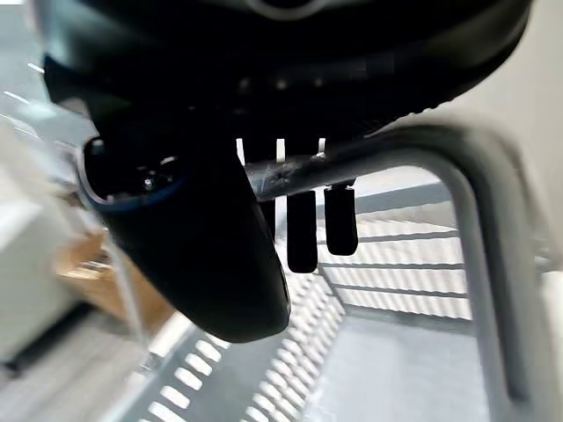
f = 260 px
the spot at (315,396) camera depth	34 cm
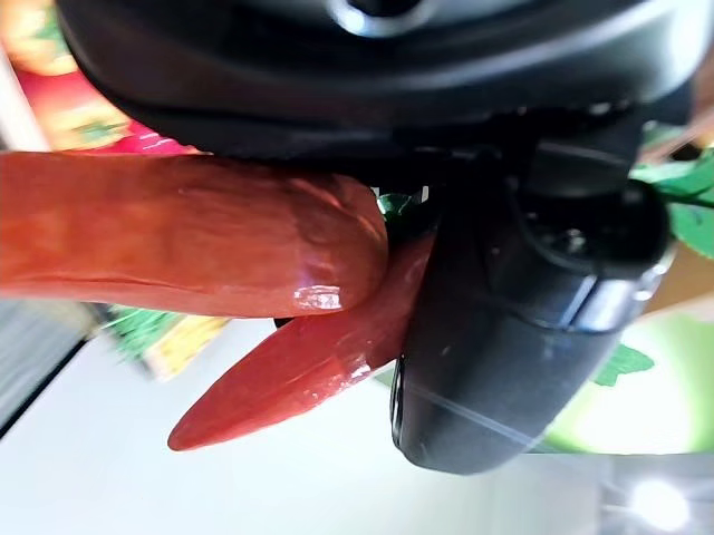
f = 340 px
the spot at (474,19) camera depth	4 cm
